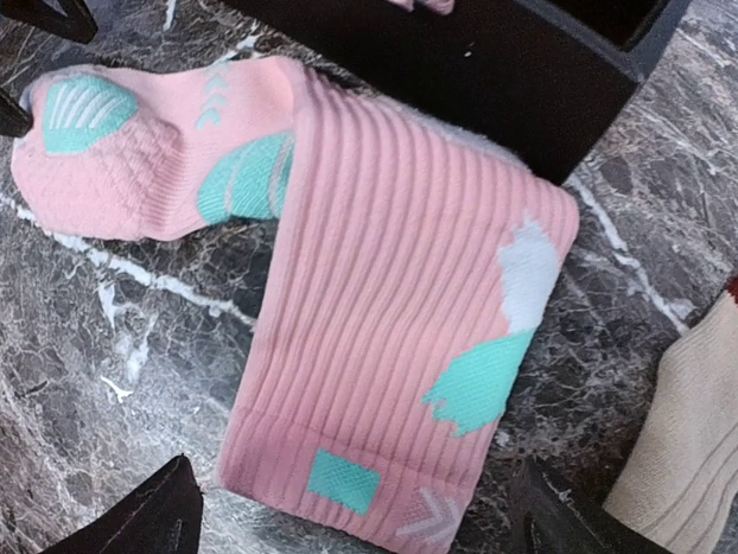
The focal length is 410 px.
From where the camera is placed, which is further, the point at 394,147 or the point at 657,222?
the point at 657,222

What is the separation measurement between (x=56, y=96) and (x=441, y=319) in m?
0.186

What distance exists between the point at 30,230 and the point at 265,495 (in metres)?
0.170

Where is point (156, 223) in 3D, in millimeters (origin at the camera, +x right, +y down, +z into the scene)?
(-79, -20, 135)

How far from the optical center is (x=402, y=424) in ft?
0.374

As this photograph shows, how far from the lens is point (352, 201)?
10.1cm

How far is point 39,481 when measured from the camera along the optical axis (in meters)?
0.125

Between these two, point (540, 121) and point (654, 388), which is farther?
point (654, 388)

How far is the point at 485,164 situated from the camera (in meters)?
0.106

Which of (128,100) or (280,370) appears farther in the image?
(128,100)

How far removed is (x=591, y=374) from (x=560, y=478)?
0.199ft

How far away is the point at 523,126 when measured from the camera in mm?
109

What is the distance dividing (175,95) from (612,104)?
0.541 ft

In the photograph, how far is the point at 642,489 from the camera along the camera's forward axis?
3.88 inches

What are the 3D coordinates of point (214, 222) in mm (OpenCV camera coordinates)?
(-55, -20, 137)

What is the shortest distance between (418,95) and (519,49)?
55 mm

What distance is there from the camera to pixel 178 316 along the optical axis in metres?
0.138

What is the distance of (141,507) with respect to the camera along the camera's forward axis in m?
0.065

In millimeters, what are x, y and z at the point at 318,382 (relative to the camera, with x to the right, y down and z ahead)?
(-14, 30, 113)

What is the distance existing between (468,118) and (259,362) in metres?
0.102

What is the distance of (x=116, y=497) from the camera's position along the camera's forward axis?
0.123 meters
